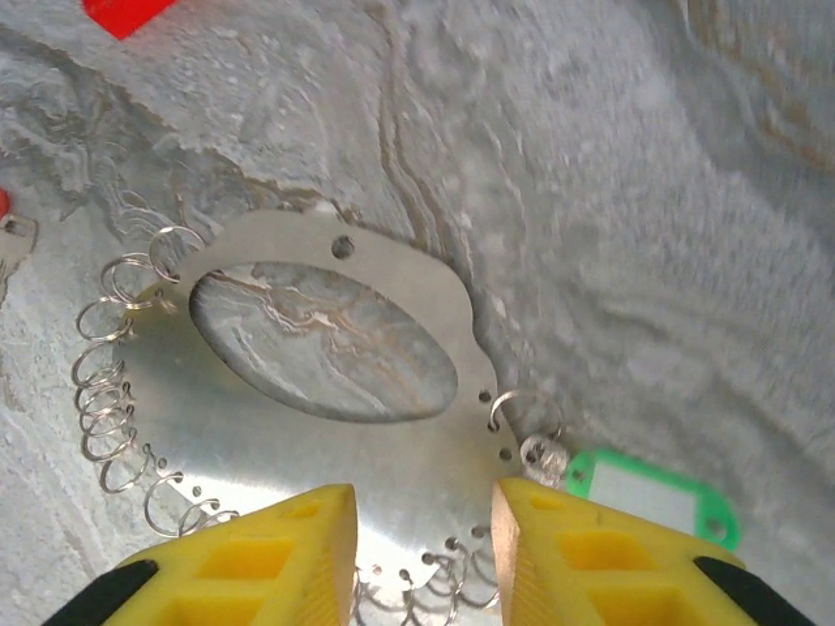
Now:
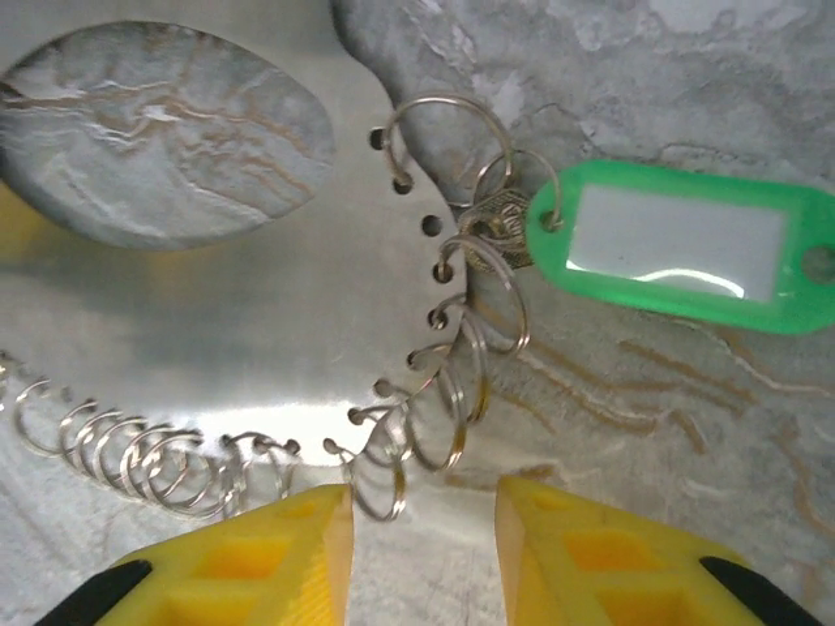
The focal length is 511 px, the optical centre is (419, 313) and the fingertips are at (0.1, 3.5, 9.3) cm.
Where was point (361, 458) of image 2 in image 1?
[424, 588]
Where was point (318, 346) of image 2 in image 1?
[414, 506]
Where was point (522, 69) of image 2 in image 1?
[557, 374]
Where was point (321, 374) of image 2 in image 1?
[411, 525]
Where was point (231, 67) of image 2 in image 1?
[384, 311]
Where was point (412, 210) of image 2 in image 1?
[496, 442]
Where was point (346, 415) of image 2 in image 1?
[421, 556]
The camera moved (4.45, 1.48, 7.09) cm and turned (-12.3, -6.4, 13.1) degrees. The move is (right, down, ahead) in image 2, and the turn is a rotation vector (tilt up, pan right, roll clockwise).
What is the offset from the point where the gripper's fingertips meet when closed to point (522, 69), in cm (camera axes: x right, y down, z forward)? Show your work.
Same point in image 1: (557, 374)
Lens distortion: small
Corrected for the turn = (557, 374) rotated by (12.3, 6.4, -13.1) degrees = (619, 224)
Disparity in y = 224 - 69 = 155 px
Pixels from centre = 224 - 313 = -89 px
Depth = (focal length * move down - pixels from centre * move ahead) / disparity = (511 * 1.48 - (-89) * 7.09) / 155 = (756.28 - (-631.01)) / 155 = 1387.29 / 155 = 9.0 cm
Right of the camera = (x - centre x) * depth / focal length = (522 - 419) * 9.0 / 511 = 1.8 cm
Down from the camera = (y - centre y) * depth / focal length = (69 - 313) * 9.0 / 511 = -4.3 cm
From the fingertips = (right, down, depth) - fingertips = (1.8, -4.3, 9.0) - (0.1, 3.5, 9.3) = (1.7, -7.8, -0.3) cm
Between the fingers? no
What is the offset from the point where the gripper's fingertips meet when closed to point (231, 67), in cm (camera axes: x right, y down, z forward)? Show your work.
Same point in image 1: (384, 311)
Lens distortion: small
Corrected for the turn = (384, 311) rotated by (12.3, 6.4, -13.1) degrees = (428, 202)
Disparity in x = 428 - 231 = 197 px
Pixels from centre = 428 - 419 = 9 px
Depth = (focal length * move right - pixels from centre * move ahead) / disparity = (511 * 4.45 - 9 * 7.09) / 197 = (2273.95 - 63.81) / 197 = 2210.14 / 197 = 11.2 cm
Right of the camera = (x - centre x) * depth / focal length = (231 - 419) * 11.2 / 511 = -4.1 cm
Down from the camera = (y - centre y) * depth / focal length = (67 - 313) * 11.2 / 511 = -5.4 cm
From the fingertips = (right, down, depth) - fingertips = (-4.1, -5.4, 11.2) - (0.1, 3.5, 9.3) = (-4.2, -8.9, 1.9) cm
Between the fingers? no
